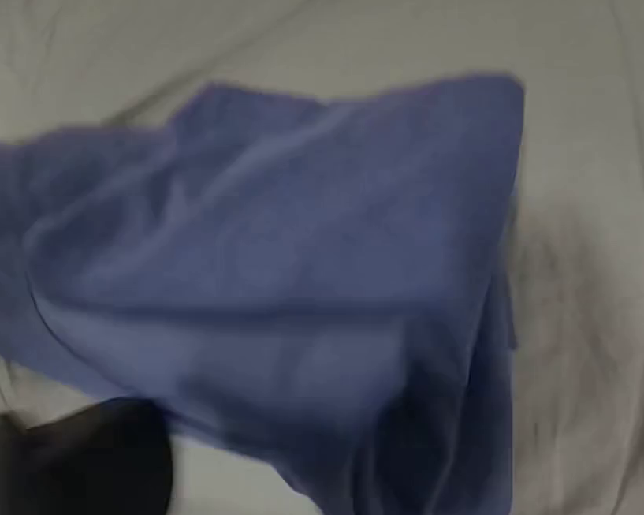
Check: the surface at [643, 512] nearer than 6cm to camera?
No
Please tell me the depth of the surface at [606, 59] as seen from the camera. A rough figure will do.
About 20cm
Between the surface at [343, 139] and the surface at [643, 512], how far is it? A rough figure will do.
About 21cm
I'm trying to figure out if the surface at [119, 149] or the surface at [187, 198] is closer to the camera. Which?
The surface at [187, 198]
